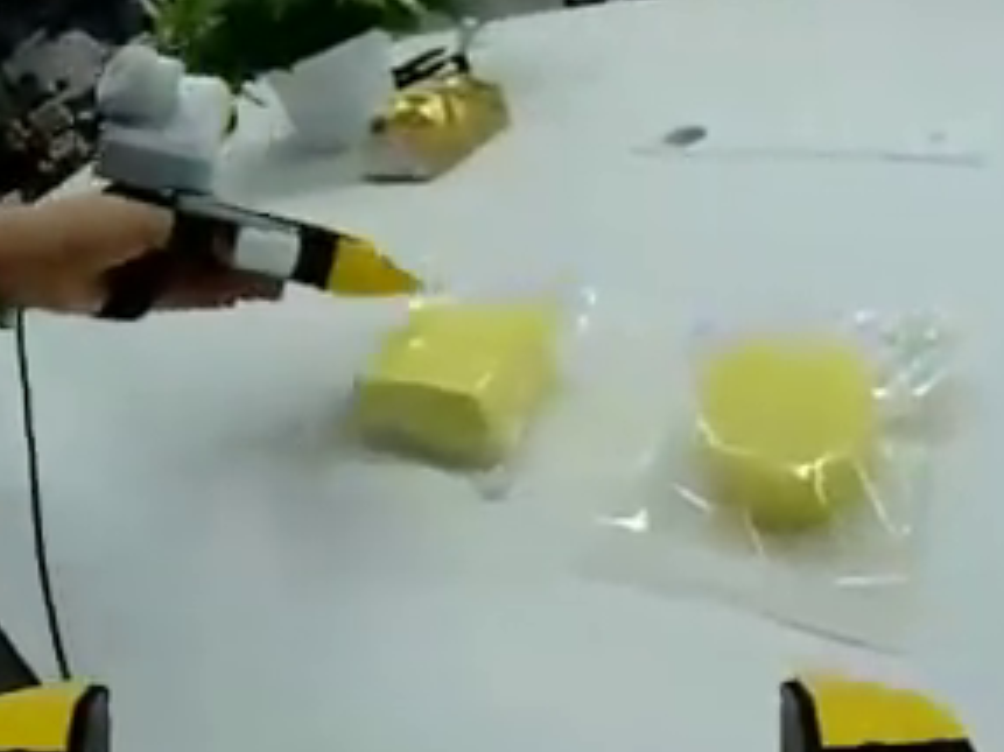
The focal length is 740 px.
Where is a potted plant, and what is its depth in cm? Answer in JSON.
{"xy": [292, 5], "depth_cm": 71.8}
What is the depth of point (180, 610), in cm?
35.2
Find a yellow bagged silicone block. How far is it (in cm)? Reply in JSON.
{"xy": [456, 382], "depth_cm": 35.1}
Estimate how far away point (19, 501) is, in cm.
50.0
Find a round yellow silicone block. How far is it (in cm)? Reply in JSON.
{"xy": [792, 417], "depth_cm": 26.1}
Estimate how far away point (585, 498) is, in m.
0.321
